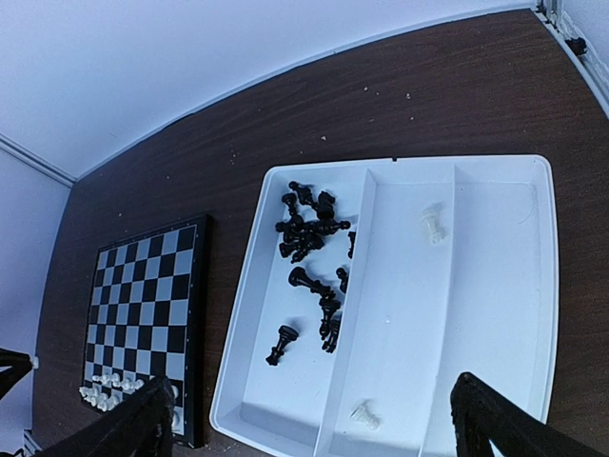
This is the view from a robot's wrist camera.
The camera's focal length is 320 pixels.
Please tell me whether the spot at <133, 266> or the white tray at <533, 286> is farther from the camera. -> The spot at <133, 266> sits farther back.
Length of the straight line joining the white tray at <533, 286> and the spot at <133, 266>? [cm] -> About 48.9 centimetres.
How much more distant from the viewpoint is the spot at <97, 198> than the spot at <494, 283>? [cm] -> Something like 38.6 centimetres.
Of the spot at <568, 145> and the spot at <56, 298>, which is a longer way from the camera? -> The spot at <56, 298> is further.
